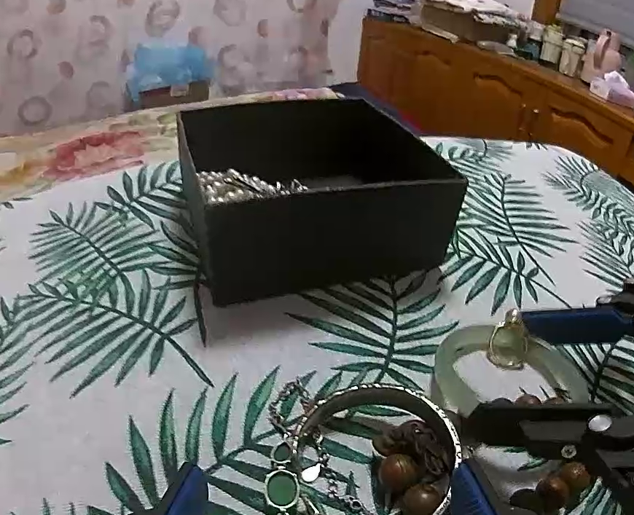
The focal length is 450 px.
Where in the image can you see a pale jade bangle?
[458,362]

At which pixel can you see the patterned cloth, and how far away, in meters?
(39,332), 0.187 meters

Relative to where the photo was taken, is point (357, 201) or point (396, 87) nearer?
point (357, 201)

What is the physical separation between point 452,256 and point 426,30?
6.238 ft

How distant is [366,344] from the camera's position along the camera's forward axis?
7.77 inches

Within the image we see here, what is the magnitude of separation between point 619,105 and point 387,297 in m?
1.451

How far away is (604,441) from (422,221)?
13.7cm

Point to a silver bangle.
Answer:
(379, 464)

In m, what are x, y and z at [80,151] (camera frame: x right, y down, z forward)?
(-0.617, -0.308, 1.054)

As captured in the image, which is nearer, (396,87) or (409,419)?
(409,419)

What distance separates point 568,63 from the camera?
1462 mm

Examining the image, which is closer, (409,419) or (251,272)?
(409,419)

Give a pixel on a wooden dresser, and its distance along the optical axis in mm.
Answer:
[551, 115], 1321 mm

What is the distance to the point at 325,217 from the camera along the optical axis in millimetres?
196

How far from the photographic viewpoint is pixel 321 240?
20.4cm

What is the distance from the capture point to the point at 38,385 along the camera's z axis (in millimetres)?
163

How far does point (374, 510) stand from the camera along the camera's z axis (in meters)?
0.135

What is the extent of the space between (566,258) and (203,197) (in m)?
0.238

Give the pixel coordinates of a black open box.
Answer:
[316, 202]

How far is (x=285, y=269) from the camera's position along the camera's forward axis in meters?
0.207

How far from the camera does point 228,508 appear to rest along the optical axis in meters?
0.132

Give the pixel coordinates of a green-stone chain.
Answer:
[288, 492]

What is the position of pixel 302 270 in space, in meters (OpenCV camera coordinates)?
(-0.007, 0.006, 0.211)
